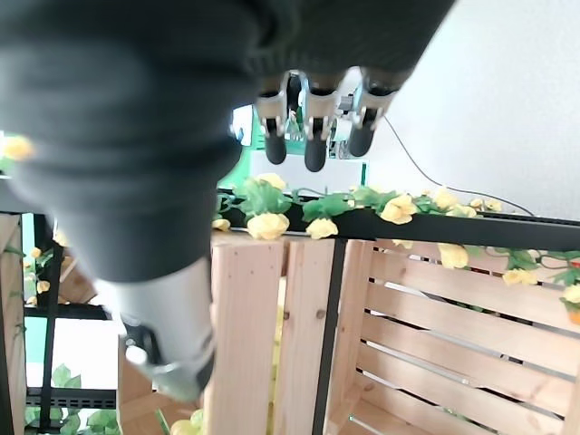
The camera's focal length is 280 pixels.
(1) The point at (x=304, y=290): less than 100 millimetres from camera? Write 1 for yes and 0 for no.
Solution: 0
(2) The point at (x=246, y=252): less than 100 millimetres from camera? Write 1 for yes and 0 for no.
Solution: 0
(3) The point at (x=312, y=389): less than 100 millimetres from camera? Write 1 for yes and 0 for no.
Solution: 0
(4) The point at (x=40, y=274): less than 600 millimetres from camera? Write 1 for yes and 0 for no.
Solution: 0
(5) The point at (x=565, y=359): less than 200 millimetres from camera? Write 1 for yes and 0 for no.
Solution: 0
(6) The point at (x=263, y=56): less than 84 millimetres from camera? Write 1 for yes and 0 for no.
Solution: 1
